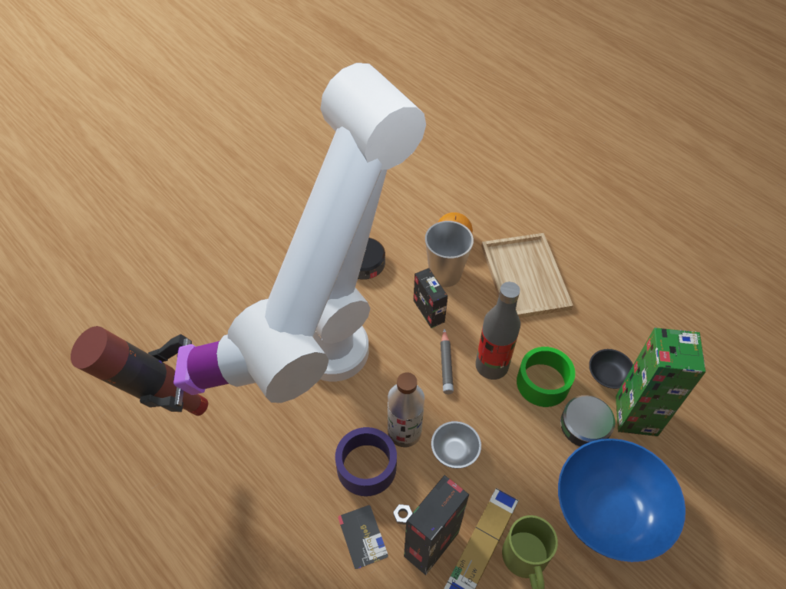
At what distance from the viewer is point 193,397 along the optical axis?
107.6cm

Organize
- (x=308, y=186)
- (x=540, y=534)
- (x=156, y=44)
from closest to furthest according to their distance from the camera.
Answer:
(x=540, y=534) < (x=308, y=186) < (x=156, y=44)

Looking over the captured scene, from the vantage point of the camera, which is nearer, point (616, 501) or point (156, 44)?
point (616, 501)

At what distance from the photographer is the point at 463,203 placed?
150.6cm

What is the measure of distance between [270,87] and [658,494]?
123.2cm

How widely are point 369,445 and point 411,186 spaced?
0.596m

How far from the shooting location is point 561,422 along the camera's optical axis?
120.4 centimetres

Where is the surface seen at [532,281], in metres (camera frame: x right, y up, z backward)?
(0.269, 0.026, -1.387)

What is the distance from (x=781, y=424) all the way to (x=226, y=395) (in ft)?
3.113

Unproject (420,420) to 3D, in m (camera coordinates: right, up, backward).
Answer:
(0.043, -0.199, -1.133)

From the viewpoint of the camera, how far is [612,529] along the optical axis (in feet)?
3.642

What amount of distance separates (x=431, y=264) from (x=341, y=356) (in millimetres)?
246

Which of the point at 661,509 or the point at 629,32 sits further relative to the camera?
the point at 629,32

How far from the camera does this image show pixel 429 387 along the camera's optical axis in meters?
1.255

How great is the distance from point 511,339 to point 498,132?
0.649m

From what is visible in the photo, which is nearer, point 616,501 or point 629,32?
point 616,501

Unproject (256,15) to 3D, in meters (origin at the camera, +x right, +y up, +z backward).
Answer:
(-0.358, 0.733, -1.885)

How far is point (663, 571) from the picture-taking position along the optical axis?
1.078m

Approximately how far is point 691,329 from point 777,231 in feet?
1.092

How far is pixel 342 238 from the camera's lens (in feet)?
2.974

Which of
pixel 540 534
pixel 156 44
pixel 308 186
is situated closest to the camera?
pixel 540 534

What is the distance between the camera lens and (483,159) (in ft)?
5.189

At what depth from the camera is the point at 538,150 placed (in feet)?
5.248
